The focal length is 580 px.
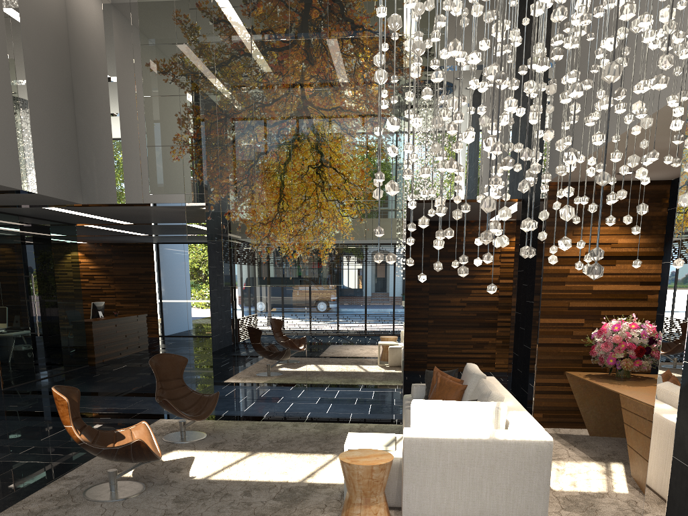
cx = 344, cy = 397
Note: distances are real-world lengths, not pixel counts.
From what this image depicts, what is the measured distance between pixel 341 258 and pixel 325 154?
1.50 meters

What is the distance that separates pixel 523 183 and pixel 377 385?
679 centimetres

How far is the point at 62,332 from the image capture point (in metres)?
10.9

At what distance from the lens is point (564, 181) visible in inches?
250

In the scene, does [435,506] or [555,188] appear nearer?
[435,506]

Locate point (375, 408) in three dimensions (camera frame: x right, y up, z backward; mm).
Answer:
(443, -152, -8033)

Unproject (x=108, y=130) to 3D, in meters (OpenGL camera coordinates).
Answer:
(-3.27, 3.71, -8.04)

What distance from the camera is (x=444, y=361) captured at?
11.1 m

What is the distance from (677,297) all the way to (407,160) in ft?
7.11

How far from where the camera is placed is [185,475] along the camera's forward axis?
5.26m

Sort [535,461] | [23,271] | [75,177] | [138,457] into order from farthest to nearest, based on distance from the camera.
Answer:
[23,271] > [75,177] > [138,457] > [535,461]

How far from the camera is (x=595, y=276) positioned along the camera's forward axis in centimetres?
153

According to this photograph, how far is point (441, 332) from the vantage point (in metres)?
11.1

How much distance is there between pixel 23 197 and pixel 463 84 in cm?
591

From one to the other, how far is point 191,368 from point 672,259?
9559 millimetres

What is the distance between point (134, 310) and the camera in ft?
57.7

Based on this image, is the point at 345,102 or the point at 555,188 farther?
the point at 345,102

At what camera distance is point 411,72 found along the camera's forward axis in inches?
86.0

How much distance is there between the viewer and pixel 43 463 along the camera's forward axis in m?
5.61

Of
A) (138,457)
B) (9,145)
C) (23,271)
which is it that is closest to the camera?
(138,457)

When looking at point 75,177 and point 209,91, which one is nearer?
point 209,91

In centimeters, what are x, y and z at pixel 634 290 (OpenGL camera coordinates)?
(327, 120, -652)

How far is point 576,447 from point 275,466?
125 inches
